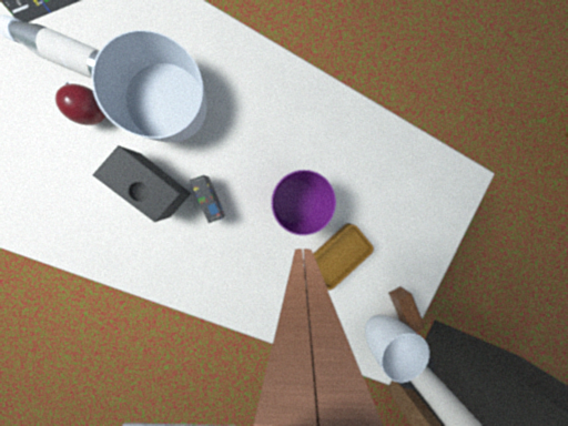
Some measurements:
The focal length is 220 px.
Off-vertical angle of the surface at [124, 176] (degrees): 90
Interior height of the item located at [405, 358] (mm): 80
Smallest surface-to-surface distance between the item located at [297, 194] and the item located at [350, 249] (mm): 56
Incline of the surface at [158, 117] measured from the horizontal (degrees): 0
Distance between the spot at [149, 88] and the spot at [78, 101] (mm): 99
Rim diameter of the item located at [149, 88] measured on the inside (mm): 139
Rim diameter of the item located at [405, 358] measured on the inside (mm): 86
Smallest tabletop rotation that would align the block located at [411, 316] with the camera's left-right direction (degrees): 65
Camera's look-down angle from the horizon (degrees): 81
